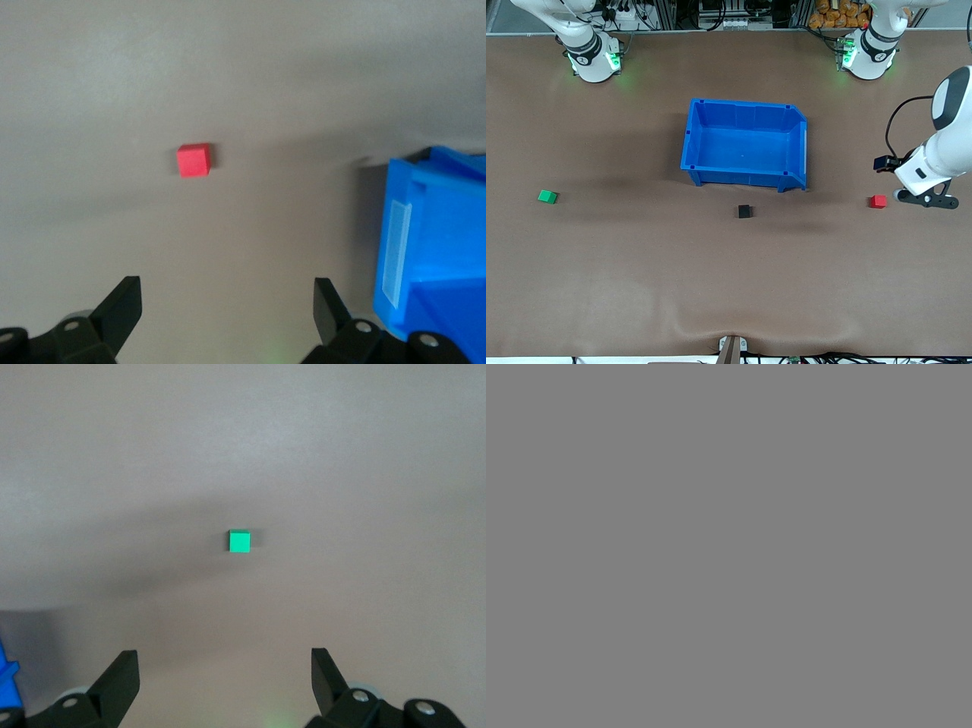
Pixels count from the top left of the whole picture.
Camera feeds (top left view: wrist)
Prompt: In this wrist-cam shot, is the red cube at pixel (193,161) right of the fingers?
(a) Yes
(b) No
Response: (b)

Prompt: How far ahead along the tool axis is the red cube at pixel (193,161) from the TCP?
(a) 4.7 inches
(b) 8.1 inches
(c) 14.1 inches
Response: (b)

